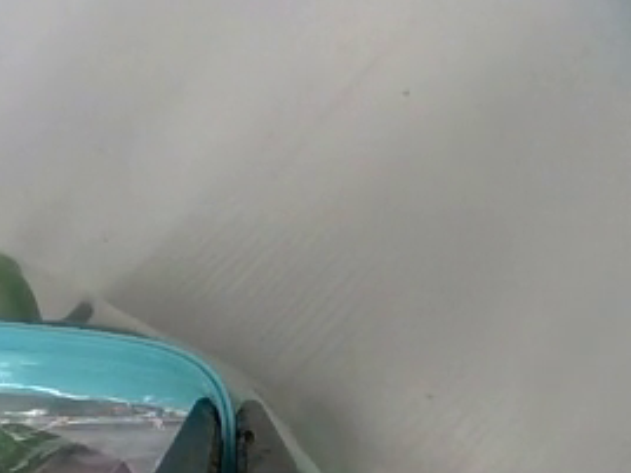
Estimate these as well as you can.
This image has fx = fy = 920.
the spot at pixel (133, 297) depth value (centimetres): 39.9
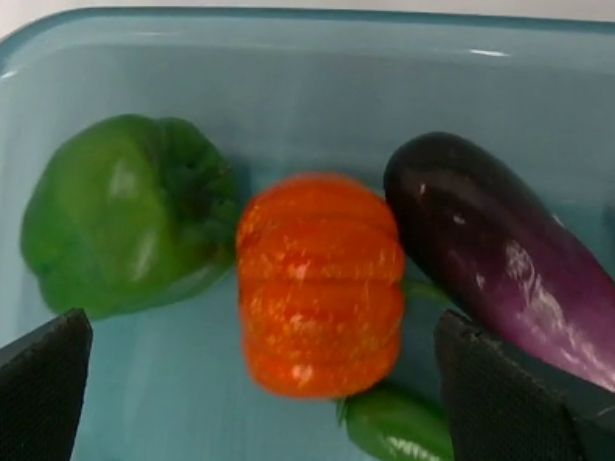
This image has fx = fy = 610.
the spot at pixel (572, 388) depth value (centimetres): 9.6
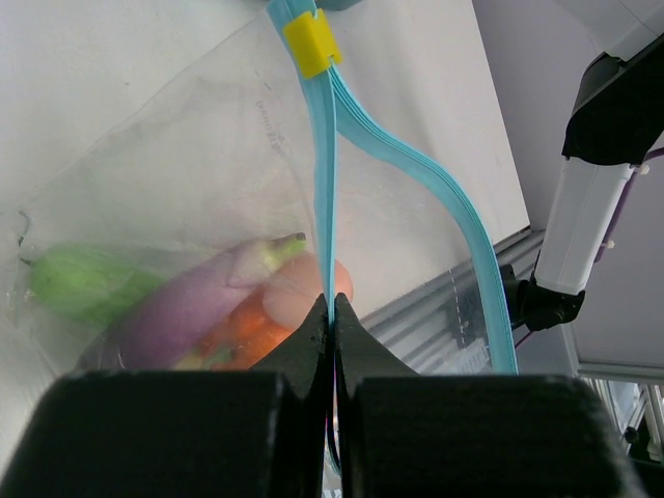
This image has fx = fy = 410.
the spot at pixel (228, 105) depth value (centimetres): 37.2
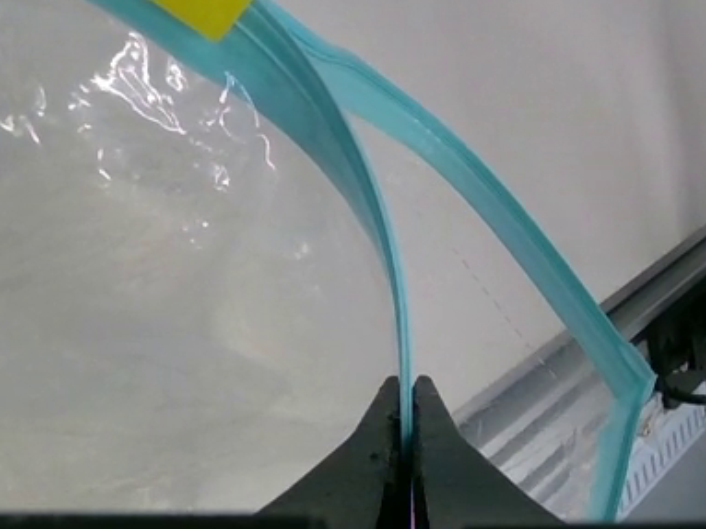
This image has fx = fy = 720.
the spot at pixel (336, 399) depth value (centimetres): 33.4
